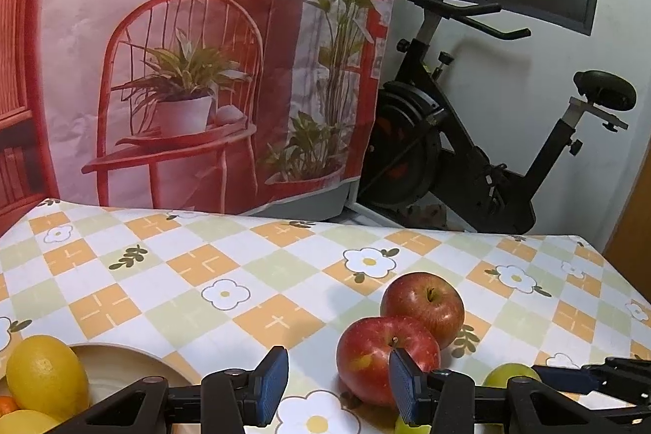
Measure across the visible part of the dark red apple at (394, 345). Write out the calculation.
Actual span: about 6.2 cm
Edges: (348, 387), (420, 323)
Apparent span = sqrt((420 - 348)^2 + (387 - 323)^2) = 96 px
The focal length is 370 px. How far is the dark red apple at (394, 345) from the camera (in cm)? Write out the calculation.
Depth = focal length * actual span / apparent span = 370 * 6.2 / 96 = 23.9 cm
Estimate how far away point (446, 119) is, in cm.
116.1
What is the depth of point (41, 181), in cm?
51.9
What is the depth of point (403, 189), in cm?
137.1
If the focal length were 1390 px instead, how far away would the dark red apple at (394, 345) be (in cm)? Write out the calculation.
Depth = focal length * actual span / apparent span = 1390 * 6.2 / 96 = 89.8 cm
